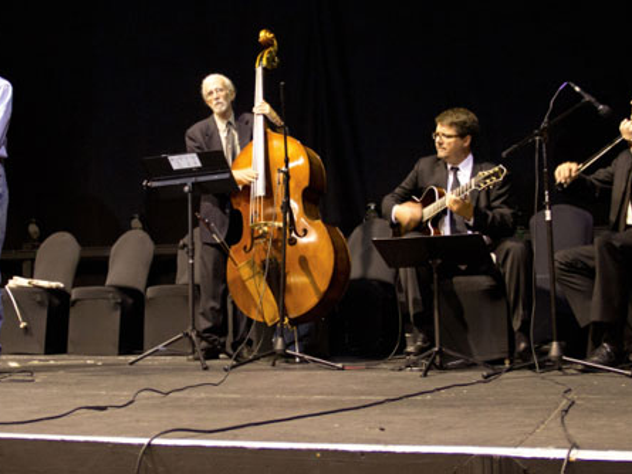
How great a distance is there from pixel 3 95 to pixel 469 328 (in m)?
2.39

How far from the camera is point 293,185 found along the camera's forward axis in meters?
3.91

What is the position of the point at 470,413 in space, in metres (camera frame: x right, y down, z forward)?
(0.41, 0.47, 2.20)

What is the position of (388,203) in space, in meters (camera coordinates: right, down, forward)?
(0.36, -0.16, 4.09)

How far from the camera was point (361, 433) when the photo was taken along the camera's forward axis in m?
1.86

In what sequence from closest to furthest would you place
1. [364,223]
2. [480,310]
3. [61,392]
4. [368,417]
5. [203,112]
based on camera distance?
1. [368,417]
2. [61,392]
3. [480,310]
4. [364,223]
5. [203,112]

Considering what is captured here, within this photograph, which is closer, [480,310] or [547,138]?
[547,138]

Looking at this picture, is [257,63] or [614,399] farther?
[257,63]

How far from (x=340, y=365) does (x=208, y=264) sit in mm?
1083

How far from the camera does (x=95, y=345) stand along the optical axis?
5.29 metres

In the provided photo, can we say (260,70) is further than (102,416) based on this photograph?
Yes

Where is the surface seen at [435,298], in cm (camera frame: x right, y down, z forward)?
(50, 26, 351)

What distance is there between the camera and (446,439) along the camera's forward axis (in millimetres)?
1747

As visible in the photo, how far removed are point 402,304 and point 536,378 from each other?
1551 mm

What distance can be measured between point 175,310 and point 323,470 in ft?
11.8

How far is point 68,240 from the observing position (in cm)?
586

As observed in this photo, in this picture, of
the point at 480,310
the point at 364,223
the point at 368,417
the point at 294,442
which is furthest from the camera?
the point at 364,223

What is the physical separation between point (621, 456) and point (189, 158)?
2.71 m

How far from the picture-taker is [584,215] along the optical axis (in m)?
4.65

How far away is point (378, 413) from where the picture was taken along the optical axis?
88.0 inches

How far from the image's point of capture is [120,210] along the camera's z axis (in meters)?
6.59

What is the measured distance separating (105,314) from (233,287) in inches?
61.6

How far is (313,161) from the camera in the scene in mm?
3957
